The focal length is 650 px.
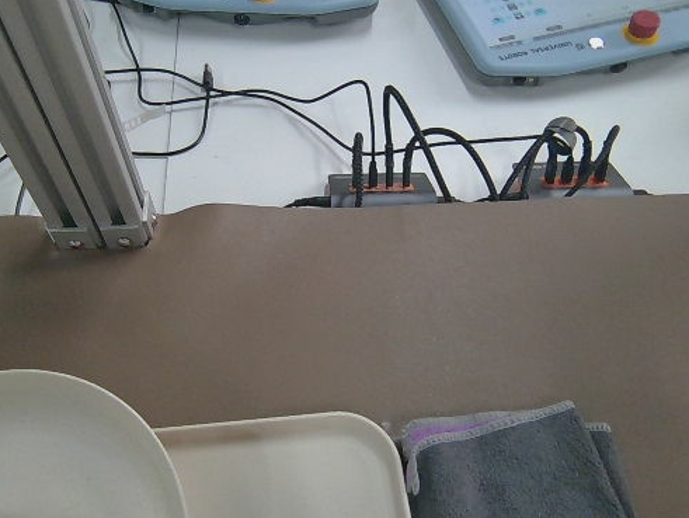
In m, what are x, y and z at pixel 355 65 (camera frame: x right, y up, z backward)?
(0.012, 0.209, -0.719)

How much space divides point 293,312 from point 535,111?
39.5 cm

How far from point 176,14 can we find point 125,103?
0.478 feet

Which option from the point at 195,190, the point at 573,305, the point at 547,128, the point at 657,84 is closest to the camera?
the point at 573,305

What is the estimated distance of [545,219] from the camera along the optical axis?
18.78 inches

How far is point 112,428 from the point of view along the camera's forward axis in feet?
1.139

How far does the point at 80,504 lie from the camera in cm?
34.1

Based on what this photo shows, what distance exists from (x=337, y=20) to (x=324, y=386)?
1.624ft

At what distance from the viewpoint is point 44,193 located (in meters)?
0.397

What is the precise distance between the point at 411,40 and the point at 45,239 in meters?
0.472

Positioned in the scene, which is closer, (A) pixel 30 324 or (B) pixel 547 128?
(A) pixel 30 324

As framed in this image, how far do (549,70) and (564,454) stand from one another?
1.449 feet

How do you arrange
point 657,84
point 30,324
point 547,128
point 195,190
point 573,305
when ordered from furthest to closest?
point 657,84, point 195,190, point 547,128, point 573,305, point 30,324

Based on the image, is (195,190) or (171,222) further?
(195,190)

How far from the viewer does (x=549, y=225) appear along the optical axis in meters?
0.475

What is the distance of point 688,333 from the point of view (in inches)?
17.00

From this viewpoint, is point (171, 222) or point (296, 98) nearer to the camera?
point (171, 222)

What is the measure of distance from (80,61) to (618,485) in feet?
1.199

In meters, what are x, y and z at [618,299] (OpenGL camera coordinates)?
(0.181, -0.027, -0.443)

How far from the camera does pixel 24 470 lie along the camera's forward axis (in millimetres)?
348

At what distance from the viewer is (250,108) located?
676mm

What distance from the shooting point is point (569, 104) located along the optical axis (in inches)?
27.40

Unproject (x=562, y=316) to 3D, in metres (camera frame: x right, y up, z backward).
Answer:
(0.142, -0.038, -0.434)
